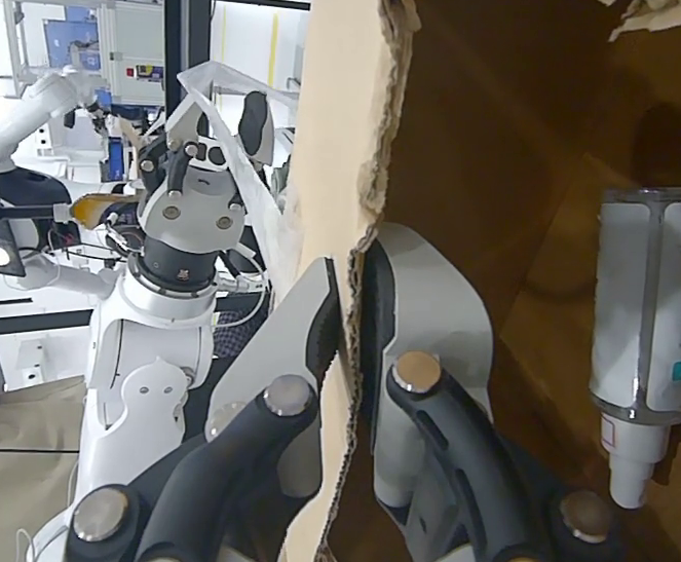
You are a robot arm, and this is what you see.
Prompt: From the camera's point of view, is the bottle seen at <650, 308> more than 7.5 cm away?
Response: yes

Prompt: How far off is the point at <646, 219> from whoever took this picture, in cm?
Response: ~17.4 cm

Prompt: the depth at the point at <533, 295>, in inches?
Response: ~11.0 in

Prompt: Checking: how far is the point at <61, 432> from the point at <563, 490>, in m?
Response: ~0.885 m

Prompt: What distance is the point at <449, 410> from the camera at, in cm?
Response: ~7.6 cm

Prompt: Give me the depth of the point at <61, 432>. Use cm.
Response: ~80.2 cm

